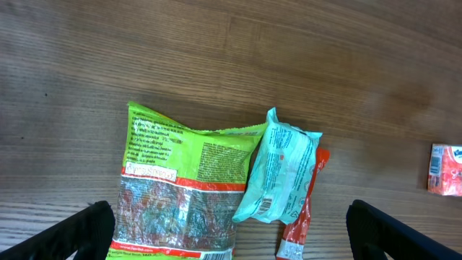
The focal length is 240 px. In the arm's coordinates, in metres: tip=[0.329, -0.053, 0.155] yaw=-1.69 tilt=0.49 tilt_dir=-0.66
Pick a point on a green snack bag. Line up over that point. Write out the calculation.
Green snack bag: at (185, 165)
Where the gripper would land: (192, 159)
Gap right in the picture: about -0.007 m
Gap up in the picture: about -0.005 m
Picture right, in the arm's axes = (cos(yaw), sin(yaw)) = (cos(-1.69), sin(-1.69)) = (-0.119, -0.993)
Picture up, in the arm's axes = (-sin(yaw), cos(yaw)) = (0.993, -0.119)
Move = gap right * picture right + gap up * picture up = -0.007 * (-0.119, -0.993) + (-0.005) * (0.993, -0.119) = (-0.004, 0.008) m
Target = tip + move = (0.329, -0.053) + (-0.004, 0.008) = (0.325, -0.045) m
Distance to move = sqrt((-0.004)^2 + 0.008^2) = 0.009 m
Already lined up (within 0.02 m)? 0.009 < 0.02, so yes
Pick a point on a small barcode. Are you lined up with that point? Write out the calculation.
Small barcode: at (267, 201)
Where the gripper would land: (192, 159)
Gap right in the picture: about 0.077 m
Gap up in the picture: about -0.046 m
Picture right, in the arm's axes = (cos(yaw), sin(yaw)) = (cos(-1.69), sin(-1.69)) = (-0.119, -0.993)
Picture up, in the arm's axes = (-sin(yaw), cos(yaw)) = (0.993, -0.119)
Move = gap right * picture right + gap up * picture up = 0.077 * (-0.119, -0.993) + (-0.046) * (0.993, -0.119) = (-0.055, -0.071) m
Target = tip + move = (0.329, -0.053) + (-0.055, -0.071) = (0.274, -0.124) m
Distance to move = sqrt((-0.055)^2 + (-0.071)^2) = 0.090 m
Lined up (within 0.02 m)? 0.090 >= 0.02, so no
